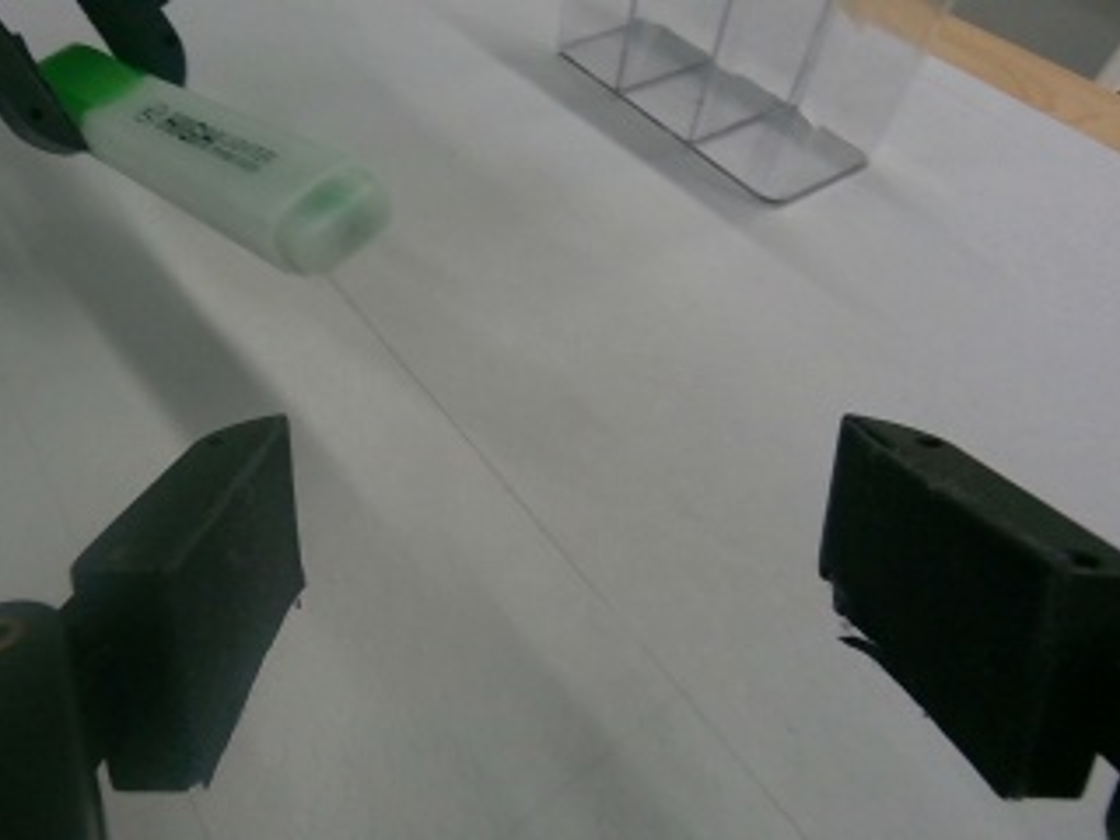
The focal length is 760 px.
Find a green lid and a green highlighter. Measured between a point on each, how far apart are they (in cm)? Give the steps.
Green lid: pixel (89, 78), depth: about 17.5 cm
Green highlighter: pixel (253, 180), depth: about 14.2 cm
Offset across the image: about 6.0 cm
Depth offset = 17.5 - 14.2 = 3.3 cm
Distance = sqrt(offset across the image^2 + depth offset^2) = sqrt(6.0^2 + 3.3^2) = 6.8 cm
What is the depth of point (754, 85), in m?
0.253
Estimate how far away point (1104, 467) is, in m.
0.209
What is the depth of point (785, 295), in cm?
24.2
